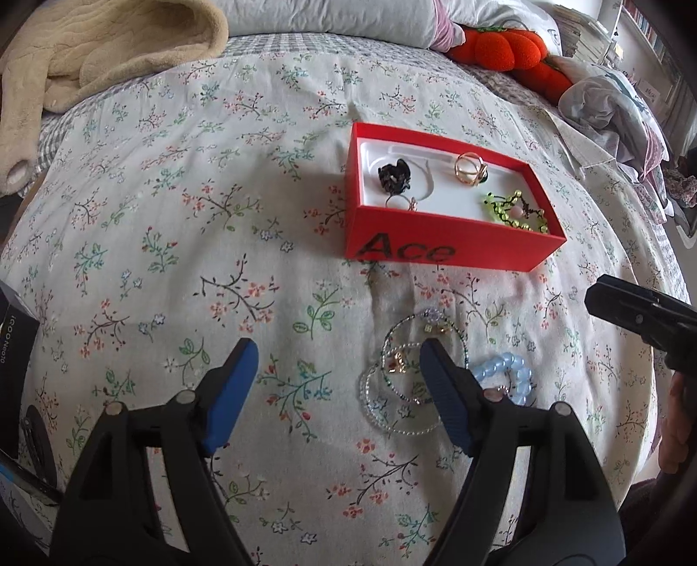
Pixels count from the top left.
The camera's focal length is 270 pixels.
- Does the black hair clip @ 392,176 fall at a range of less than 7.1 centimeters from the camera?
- No
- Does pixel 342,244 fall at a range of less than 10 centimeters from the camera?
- No
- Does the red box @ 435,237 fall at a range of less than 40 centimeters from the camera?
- Yes
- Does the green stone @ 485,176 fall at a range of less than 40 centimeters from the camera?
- Yes
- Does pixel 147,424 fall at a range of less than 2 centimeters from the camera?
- No
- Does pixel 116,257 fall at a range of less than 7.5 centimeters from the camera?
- No
